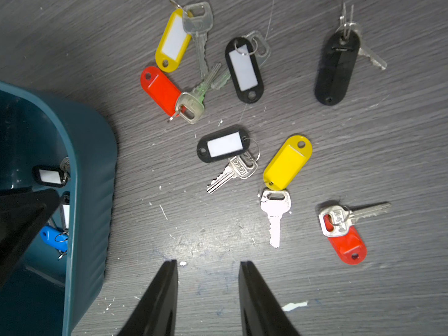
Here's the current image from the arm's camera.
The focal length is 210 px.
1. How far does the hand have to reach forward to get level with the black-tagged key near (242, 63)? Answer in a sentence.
The remaining forward travel before the fingers are even with the black-tagged key near (242, 63) is 0.115 meters.
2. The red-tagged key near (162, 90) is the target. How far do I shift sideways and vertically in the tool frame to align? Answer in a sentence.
In the gripper's own frame, pointing the fingers straight at the red-tagged key near (162, 90) calls for a shift of 0.049 meters left and 0.051 meters up.
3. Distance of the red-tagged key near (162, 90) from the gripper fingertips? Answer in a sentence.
The Euclidean distance from the gripper fingertips to the red-tagged key near (162, 90) is 0.145 meters.
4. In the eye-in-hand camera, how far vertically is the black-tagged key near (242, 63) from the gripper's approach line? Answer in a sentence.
In the gripper's frame, the black-tagged key near (242, 63) sits relative to its pointing line, up or down, at 0.073 meters up.
